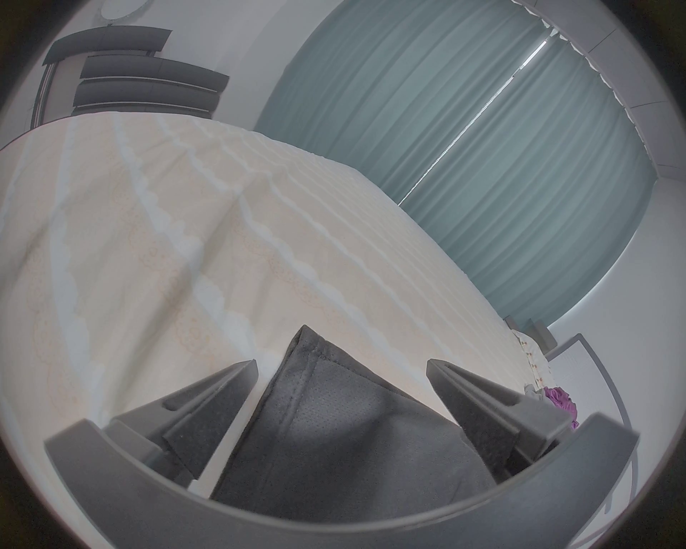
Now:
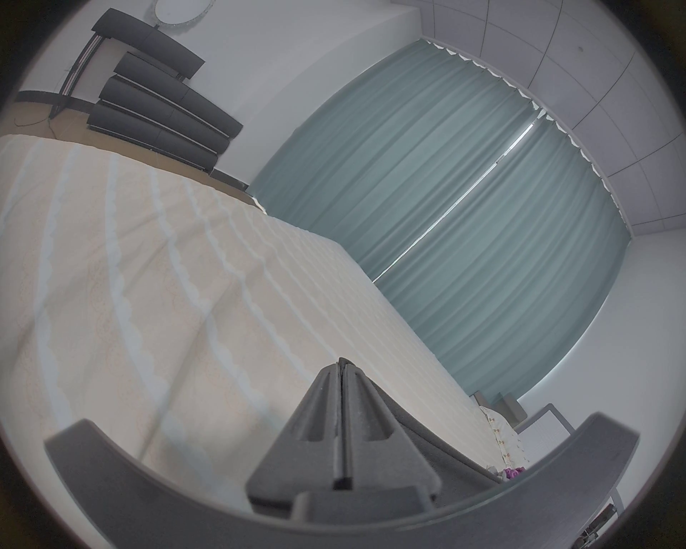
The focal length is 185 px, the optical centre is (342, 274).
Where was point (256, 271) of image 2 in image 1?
[280, 175]
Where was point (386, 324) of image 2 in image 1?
[417, 237]
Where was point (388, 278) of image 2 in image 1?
[414, 200]
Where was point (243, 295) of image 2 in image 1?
[272, 189]
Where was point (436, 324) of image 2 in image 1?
[466, 244]
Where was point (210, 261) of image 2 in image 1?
[233, 165]
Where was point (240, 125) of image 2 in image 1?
[226, 77]
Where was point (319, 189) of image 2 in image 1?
[325, 120]
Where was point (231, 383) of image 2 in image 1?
[273, 253]
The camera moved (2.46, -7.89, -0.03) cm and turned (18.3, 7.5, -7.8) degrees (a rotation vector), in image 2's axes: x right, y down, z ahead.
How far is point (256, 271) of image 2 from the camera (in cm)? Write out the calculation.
In image 1: (280, 175)
Lens distortion: too large to triangulate
Depth ~ 29.0 cm
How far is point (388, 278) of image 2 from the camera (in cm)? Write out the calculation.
In image 1: (414, 200)
Lens distortion: small
Without the rotation = (414, 200) rotated by (-18.3, -7.5, 7.8) degrees = (388, 272)
Parallax in y = 272 - 278 = -6 px, too small to triangulate
Depth ~ 135.1 cm
